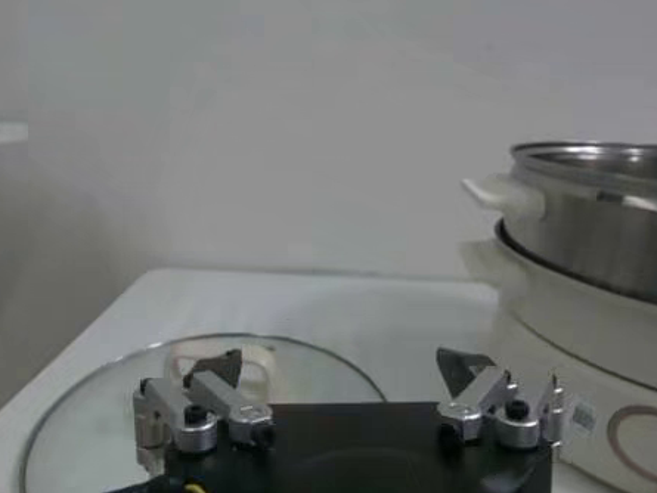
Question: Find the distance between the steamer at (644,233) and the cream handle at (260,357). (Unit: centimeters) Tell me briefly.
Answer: Approximately 27.2 cm.

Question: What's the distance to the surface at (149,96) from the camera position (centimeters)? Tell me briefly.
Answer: Roughly 65.1 cm.

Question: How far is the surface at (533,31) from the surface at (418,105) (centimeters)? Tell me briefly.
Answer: 16.7 cm or so.

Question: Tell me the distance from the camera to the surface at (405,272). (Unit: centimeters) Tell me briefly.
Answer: I'd say 72.3 cm.

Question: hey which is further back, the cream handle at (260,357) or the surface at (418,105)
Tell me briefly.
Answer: The surface at (418,105), I'd say.

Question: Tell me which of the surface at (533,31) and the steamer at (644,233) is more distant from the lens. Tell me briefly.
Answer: It would be the surface at (533,31).

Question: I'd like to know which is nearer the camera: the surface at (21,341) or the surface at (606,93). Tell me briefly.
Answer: The surface at (606,93) is nearer the lens.

